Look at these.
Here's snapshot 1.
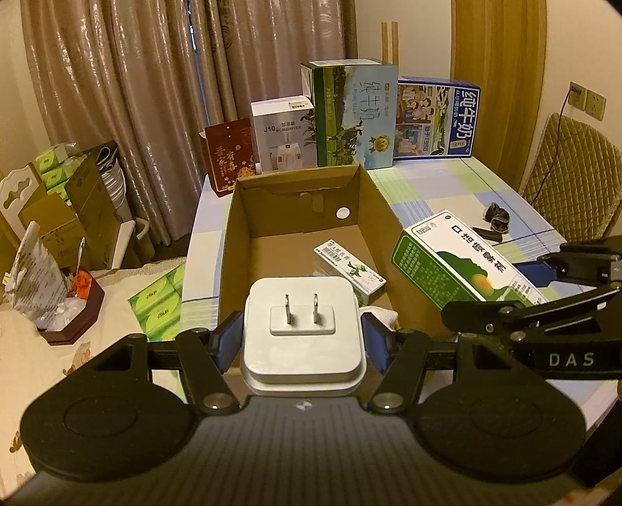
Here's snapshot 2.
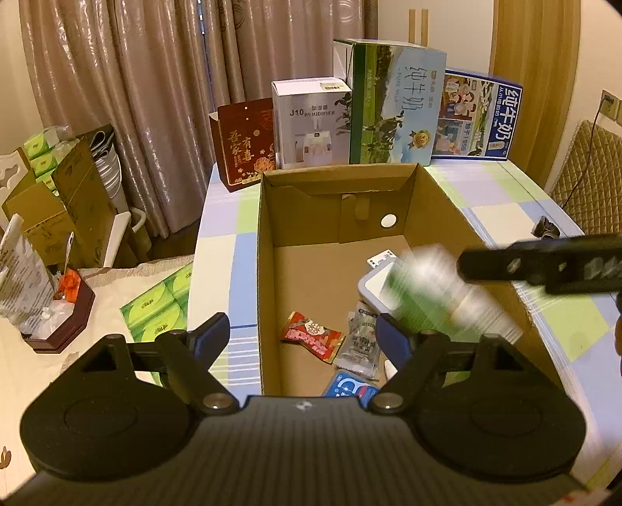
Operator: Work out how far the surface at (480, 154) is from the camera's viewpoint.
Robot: about 63.2 cm
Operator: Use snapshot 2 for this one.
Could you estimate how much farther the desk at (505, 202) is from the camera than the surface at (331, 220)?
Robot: about 10.2 cm
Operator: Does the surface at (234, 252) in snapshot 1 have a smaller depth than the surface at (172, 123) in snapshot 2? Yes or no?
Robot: yes
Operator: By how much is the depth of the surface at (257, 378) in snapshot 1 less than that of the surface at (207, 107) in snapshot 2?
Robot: 112.6 cm
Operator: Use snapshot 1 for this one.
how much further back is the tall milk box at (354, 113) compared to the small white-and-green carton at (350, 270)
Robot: about 17.5 cm
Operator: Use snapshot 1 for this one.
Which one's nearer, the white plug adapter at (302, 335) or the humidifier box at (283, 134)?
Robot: the white plug adapter
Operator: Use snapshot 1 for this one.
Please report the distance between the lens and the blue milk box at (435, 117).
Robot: about 67.0 cm
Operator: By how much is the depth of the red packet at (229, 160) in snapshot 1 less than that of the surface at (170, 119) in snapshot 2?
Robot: 64.6 cm
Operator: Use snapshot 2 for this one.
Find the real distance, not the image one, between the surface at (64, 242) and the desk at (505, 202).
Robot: about 124.4 cm
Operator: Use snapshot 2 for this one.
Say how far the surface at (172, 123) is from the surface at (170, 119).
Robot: about 2.4 cm
